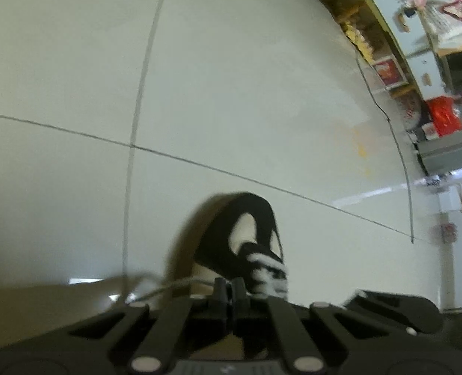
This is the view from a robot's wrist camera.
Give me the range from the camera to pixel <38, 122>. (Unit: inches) 7.1 in.
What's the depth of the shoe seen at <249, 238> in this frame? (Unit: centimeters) 23.5 cm.
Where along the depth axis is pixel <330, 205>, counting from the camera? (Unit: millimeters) 465 mm.
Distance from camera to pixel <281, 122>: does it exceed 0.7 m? No.
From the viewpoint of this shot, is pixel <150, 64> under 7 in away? No.
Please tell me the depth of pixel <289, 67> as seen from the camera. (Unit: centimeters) 50.5 cm.
